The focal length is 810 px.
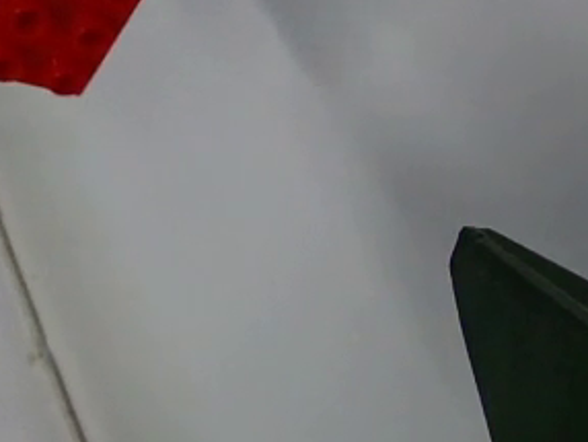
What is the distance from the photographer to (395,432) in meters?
0.291

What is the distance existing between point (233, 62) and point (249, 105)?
2.1 cm

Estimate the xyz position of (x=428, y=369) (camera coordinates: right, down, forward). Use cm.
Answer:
(4.4, 4.8, 28.0)

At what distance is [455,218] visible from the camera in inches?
10.56

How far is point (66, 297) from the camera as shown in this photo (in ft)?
1.389

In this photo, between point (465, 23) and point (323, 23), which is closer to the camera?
point (465, 23)

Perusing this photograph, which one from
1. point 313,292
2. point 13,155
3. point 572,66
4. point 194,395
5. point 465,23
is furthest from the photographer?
point 13,155

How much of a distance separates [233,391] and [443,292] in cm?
11.2

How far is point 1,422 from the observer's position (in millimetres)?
469

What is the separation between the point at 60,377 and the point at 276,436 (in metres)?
0.155

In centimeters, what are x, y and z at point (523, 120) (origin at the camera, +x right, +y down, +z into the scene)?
(6.9, -3.1, 25.0)

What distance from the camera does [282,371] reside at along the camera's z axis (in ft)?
1.062

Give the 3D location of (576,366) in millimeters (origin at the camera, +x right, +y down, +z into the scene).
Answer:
(34, 17, 104)

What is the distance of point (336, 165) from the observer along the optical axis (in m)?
0.299

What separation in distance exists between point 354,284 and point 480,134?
73mm

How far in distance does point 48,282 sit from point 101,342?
0.055m

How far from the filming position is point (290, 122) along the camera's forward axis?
312 millimetres

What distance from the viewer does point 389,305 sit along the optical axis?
0.288 metres

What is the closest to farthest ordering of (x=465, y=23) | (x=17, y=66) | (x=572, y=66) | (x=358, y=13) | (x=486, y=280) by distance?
(x=486, y=280)
(x=17, y=66)
(x=572, y=66)
(x=465, y=23)
(x=358, y=13)

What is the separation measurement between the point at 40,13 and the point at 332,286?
0.160m

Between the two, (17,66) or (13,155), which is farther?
(13,155)

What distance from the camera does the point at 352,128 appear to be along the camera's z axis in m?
0.293
